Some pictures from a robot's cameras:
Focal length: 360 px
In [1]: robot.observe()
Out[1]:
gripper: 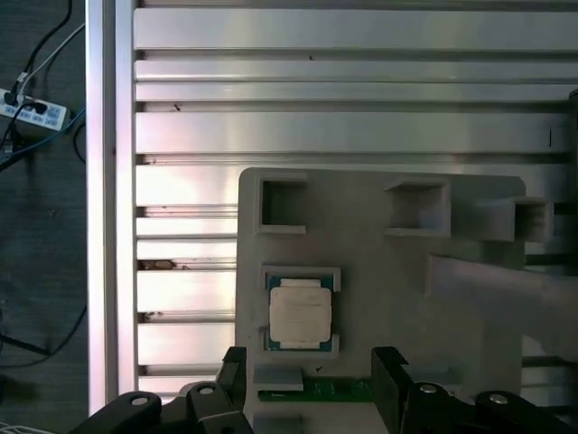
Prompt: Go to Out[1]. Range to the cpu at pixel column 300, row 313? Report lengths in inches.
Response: 9.8

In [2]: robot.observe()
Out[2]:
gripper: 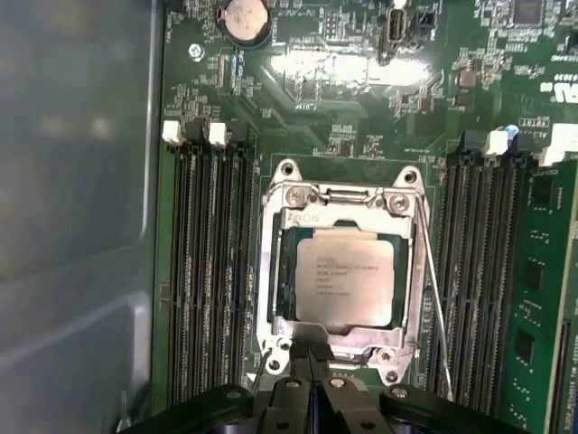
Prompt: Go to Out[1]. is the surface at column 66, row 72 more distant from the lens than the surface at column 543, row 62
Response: yes

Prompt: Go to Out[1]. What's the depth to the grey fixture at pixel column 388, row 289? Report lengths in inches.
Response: 10.5

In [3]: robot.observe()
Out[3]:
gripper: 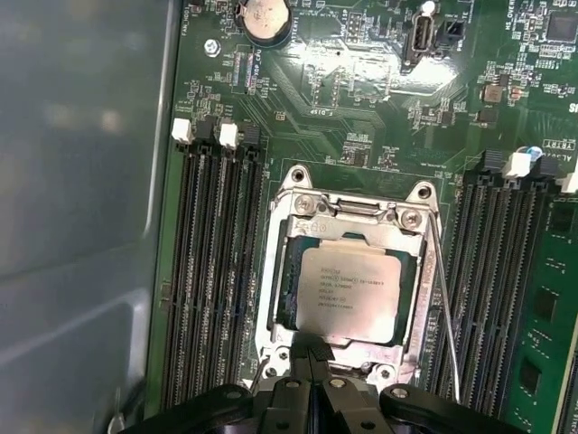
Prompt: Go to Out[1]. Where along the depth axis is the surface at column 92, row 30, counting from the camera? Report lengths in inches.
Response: 10.4

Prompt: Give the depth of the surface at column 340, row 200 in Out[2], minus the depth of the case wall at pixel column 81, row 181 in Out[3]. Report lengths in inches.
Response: 1.7

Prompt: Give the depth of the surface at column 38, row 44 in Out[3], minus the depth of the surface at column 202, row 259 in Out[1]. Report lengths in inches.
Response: -6.9

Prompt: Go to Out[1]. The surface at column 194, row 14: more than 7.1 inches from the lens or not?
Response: yes

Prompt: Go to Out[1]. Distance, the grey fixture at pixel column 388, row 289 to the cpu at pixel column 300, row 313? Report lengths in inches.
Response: 2.7

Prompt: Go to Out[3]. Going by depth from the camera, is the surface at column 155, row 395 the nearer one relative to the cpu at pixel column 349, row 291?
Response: no

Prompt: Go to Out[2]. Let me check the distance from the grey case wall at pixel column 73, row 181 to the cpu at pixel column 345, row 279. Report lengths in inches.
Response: 4.5

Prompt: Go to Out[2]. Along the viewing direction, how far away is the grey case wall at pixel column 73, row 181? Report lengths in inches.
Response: 4.7

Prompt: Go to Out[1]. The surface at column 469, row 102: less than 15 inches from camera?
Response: yes

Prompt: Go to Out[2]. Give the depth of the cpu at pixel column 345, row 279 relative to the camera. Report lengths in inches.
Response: 6.4

